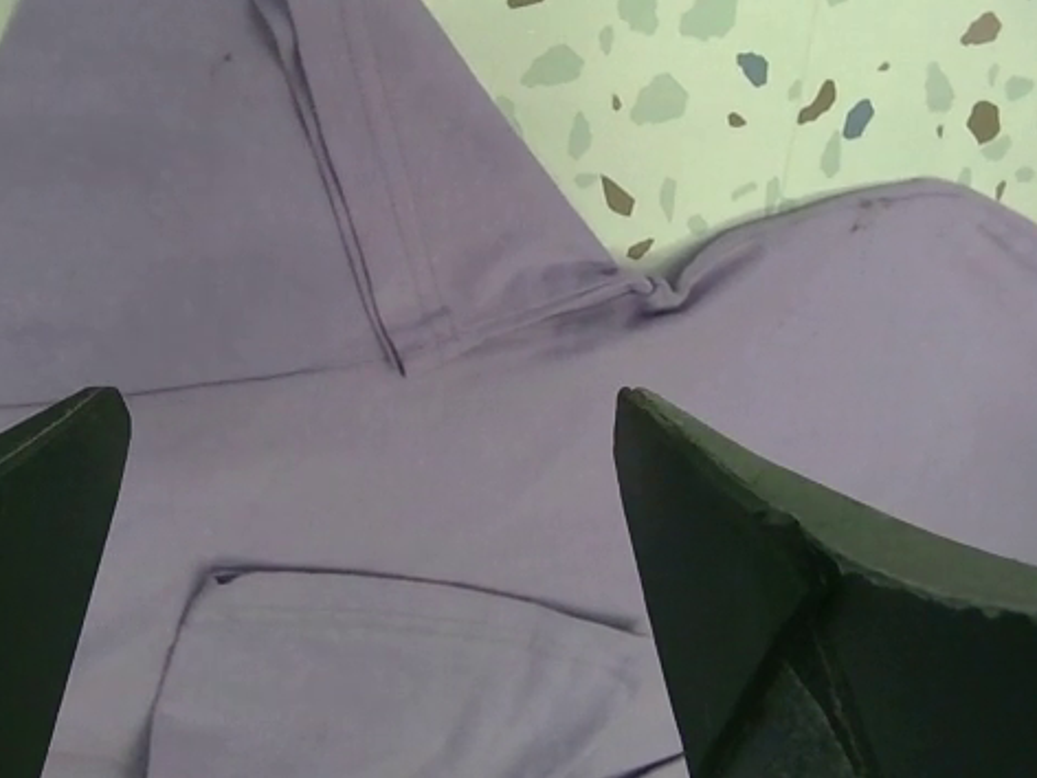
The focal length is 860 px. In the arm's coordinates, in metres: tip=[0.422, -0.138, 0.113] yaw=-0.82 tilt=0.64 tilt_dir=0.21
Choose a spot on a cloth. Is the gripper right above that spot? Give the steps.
Cloth: pixel (236, 198)
Where the gripper would land: (247, 247)
Error right in the picture ≈ -0.003 m
Error up in the picture ≈ 0.013 m
Picture right, in the arm's axes = (cos(yaw), sin(yaw)) = (cos(-0.82), sin(-0.82)) = (0.682, -0.731)
Picture up, in the arm's axes = (-sin(yaw), cos(yaw)) = (0.731, 0.682)
Move = error right × picture right + error up × picture up = -0.003 × (0.682, -0.731) + 0.013 × (0.731, 0.682) = (0.007, 0.011) m
Goal = tip + move = (0.422, -0.138) + (0.007, 0.011) = (0.429, -0.127) m
Distance to move = √(0.007² + 0.011²) = 0.013 m
Lined up (within 0.02 m)? 0.013 < 0.02, so yes
